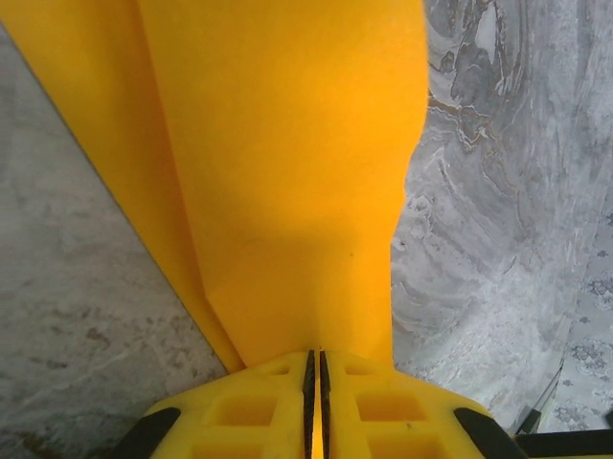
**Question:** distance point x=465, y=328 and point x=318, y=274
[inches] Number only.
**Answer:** 5.5

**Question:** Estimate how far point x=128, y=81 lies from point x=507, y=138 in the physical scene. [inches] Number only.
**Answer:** 6.9

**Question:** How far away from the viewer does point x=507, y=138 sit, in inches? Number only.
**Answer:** 7.0

